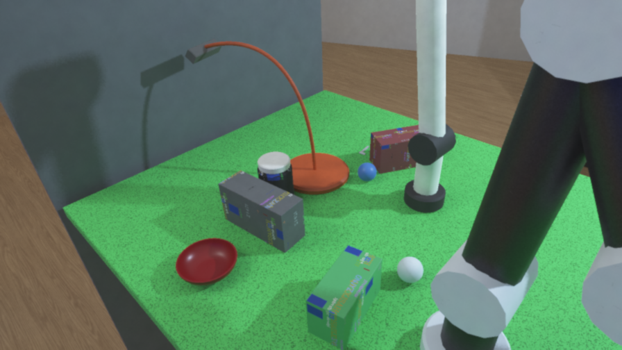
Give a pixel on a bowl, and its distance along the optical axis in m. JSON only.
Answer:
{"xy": [206, 261], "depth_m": 0.733}

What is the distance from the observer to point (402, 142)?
917 millimetres

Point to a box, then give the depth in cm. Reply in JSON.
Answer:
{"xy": [263, 210], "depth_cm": 72.4}

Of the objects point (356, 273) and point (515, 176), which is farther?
point (356, 273)

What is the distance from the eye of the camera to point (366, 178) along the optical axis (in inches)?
35.64

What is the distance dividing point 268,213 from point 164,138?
46.5cm

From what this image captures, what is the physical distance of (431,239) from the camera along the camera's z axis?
761mm

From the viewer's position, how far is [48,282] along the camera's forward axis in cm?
174.1

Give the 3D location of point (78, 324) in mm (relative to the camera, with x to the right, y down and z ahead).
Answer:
(-902, 579, 1556)

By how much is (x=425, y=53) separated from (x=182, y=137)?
0.673 m

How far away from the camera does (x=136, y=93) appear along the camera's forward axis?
93.7 centimetres

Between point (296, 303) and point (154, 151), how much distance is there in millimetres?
595

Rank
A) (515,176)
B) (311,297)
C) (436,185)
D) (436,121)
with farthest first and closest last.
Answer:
(436,185) → (436,121) → (311,297) → (515,176)

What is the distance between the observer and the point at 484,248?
418mm

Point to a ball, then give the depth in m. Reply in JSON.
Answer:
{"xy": [366, 171], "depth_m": 0.900}

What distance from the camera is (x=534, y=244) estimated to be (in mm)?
394

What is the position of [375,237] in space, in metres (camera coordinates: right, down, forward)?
(0.125, 0.120, 0.774)

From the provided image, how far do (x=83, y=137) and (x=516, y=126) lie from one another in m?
0.870

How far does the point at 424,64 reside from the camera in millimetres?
690

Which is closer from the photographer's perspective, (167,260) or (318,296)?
(318,296)
